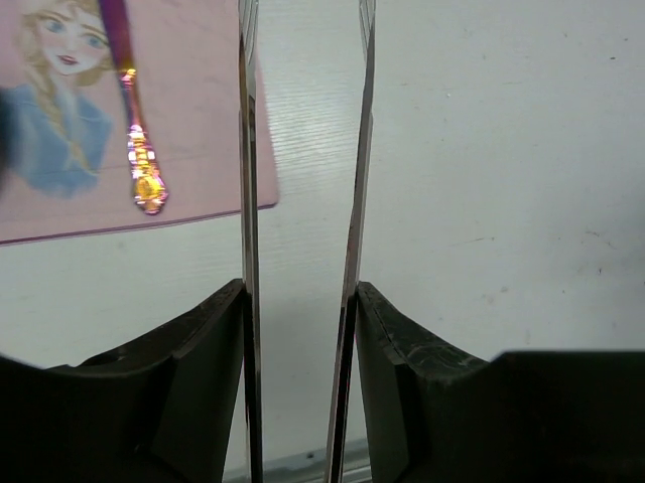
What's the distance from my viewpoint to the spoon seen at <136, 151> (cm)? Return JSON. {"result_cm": 30.4}
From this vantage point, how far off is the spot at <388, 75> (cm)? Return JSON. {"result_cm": 33.3}
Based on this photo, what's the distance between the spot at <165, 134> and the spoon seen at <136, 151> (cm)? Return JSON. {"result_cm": 2.6}
